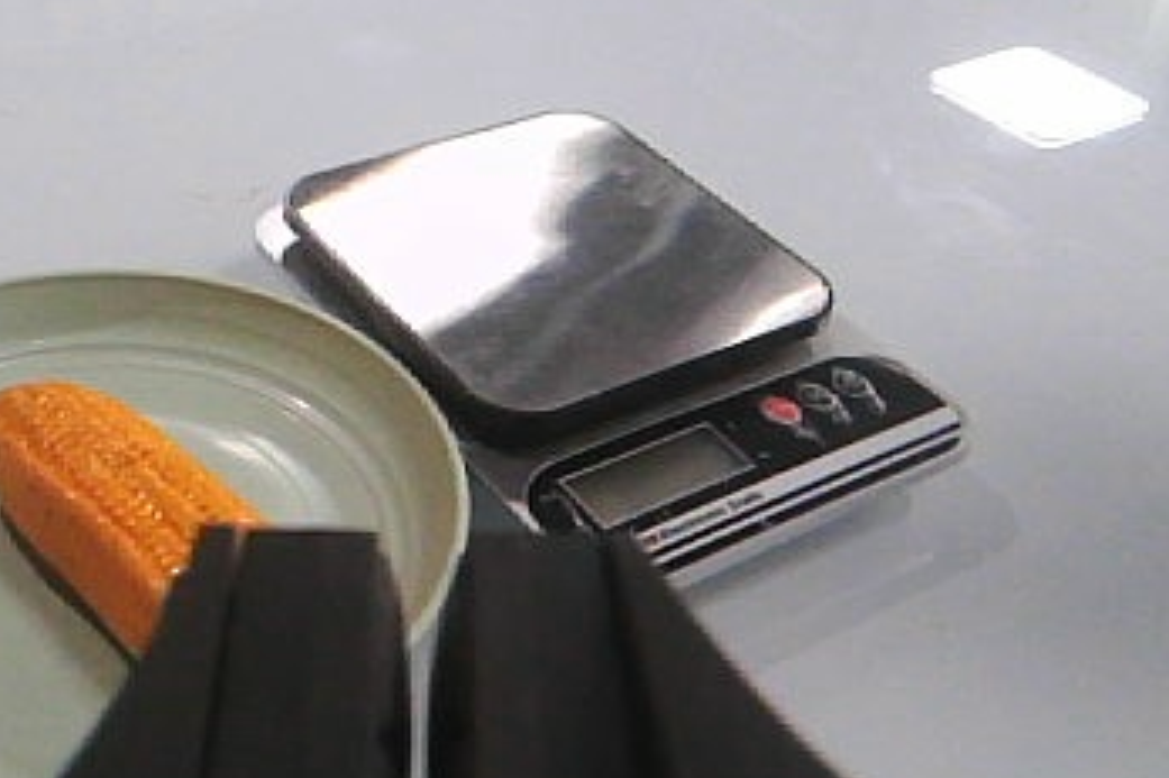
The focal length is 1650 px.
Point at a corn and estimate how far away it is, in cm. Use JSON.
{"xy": [109, 503], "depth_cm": 40.6}
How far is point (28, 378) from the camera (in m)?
0.499
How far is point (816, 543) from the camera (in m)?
0.478
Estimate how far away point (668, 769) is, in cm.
8.3
